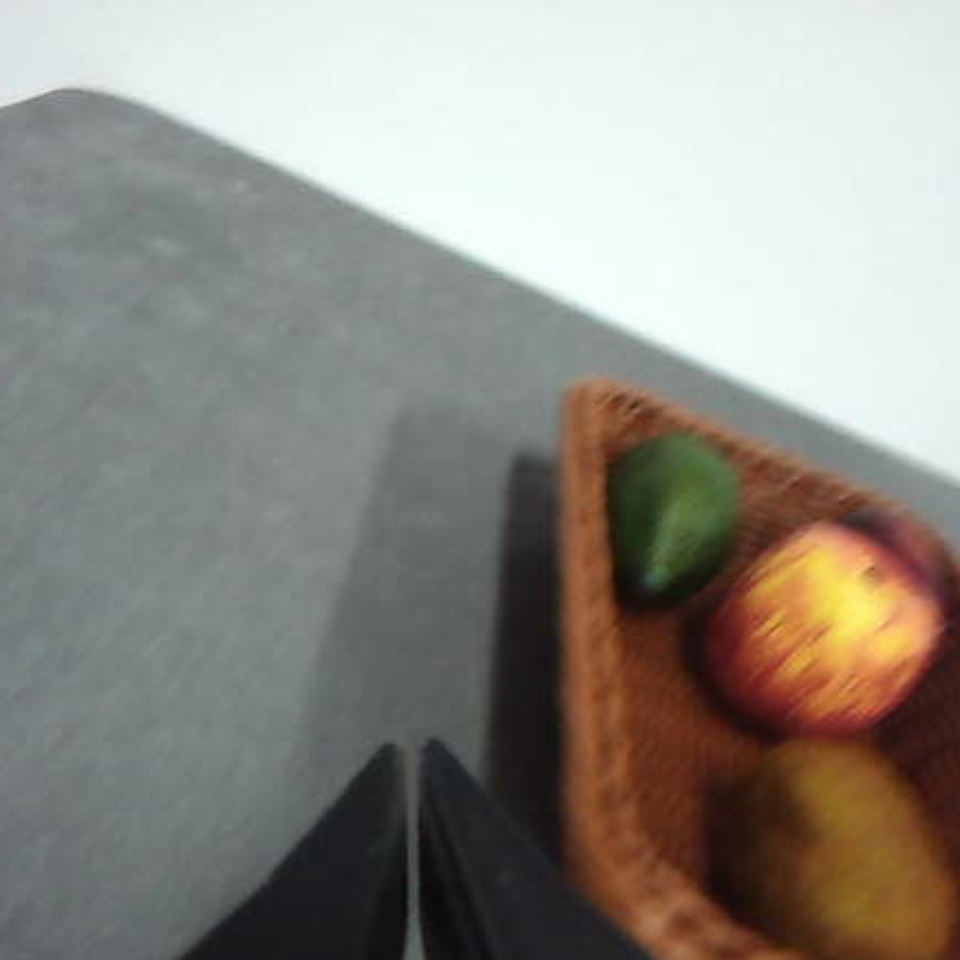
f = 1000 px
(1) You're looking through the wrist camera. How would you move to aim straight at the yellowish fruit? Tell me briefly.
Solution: 4.3 inches to the right and 4.0 inches down.
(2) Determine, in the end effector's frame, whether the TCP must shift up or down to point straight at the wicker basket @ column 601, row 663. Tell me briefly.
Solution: You'd move down.
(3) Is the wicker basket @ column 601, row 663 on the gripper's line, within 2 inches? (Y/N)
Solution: N
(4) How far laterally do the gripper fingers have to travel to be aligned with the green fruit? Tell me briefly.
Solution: From here, 3.8 inches to the right.
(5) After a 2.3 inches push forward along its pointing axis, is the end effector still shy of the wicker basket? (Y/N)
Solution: Y
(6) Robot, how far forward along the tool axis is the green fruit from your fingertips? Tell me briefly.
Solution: Around 9.9 inches to go.
